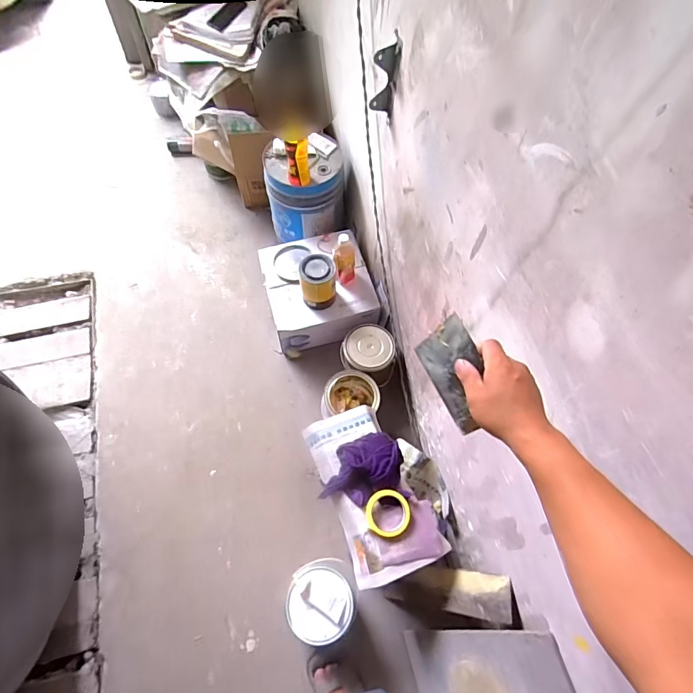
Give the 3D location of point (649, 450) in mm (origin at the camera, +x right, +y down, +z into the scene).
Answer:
(327, 112, 450)

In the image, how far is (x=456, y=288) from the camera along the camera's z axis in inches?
32.59

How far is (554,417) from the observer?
23.76 inches

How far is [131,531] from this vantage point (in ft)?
3.619

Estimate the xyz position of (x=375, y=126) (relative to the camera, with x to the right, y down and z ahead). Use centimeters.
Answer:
(7.5, -56.0, 106.1)

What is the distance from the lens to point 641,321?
425 millimetres

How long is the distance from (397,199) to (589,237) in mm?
630

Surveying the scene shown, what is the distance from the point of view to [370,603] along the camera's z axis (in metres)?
1.070

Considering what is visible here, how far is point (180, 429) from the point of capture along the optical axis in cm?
126.0

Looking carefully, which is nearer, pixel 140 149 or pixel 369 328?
pixel 369 328

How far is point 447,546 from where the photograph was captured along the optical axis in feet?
3.178

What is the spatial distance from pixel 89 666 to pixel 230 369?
0.828m

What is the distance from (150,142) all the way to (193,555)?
170.9 centimetres

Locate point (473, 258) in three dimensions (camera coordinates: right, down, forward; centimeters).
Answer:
(22.6, -15.6, 73.8)

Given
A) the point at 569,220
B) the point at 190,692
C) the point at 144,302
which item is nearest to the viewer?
the point at 569,220

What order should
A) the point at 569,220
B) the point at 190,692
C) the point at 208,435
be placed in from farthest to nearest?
the point at 208,435, the point at 190,692, the point at 569,220

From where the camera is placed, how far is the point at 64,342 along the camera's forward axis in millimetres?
1376

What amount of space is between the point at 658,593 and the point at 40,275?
1.848 meters

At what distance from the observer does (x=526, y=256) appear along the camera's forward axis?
592mm

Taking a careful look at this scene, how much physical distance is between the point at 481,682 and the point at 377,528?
1.174ft

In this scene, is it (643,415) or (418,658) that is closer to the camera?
(643,415)

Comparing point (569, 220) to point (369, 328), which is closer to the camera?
point (569, 220)

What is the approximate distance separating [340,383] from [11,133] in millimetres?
1908
